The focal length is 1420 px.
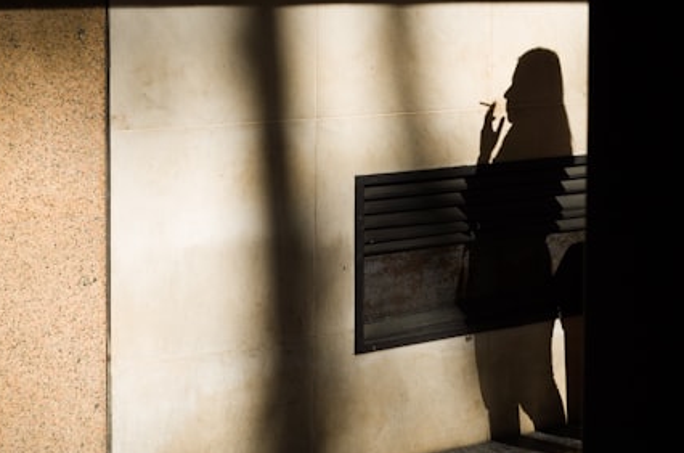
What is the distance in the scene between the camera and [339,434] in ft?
19.7

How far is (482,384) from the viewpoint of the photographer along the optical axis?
643 cm

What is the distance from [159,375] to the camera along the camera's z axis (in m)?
5.52

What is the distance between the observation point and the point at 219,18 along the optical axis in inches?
215

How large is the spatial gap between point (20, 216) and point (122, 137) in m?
0.48

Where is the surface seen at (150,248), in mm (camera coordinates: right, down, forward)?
(-734, 82, 5429)

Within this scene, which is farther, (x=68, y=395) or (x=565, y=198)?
(x=565, y=198)

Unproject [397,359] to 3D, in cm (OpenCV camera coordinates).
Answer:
(24, 57, 614)

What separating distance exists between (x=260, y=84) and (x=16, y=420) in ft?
5.21

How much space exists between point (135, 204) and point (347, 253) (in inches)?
39.5

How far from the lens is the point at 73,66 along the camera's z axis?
5.15 metres

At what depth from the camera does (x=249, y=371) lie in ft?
18.9

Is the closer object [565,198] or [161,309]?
[161,309]

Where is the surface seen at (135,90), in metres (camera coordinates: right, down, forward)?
(-0.77, -0.51, 5.30)

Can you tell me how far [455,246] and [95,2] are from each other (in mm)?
2028

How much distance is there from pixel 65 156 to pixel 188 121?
0.53 metres

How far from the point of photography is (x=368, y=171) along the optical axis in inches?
234

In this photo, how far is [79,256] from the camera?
207 inches

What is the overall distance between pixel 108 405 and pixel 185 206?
2.66 ft

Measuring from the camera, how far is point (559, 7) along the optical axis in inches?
253
